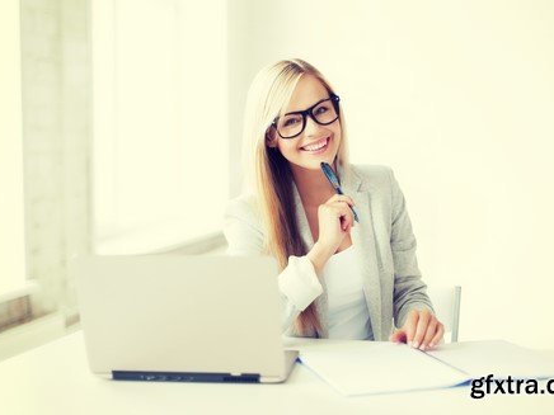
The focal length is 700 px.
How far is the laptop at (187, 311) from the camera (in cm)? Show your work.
Edge pixels: (80, 314), (282, 316)
Real size ≈ 35.5 cm
Size in the image = √((282 − 80)² + (316 − 314)²) = 202 px
Depth = focal length × real size ÷ size in the image = 700 × 35.5 ÷ 202 = 123.0 cm
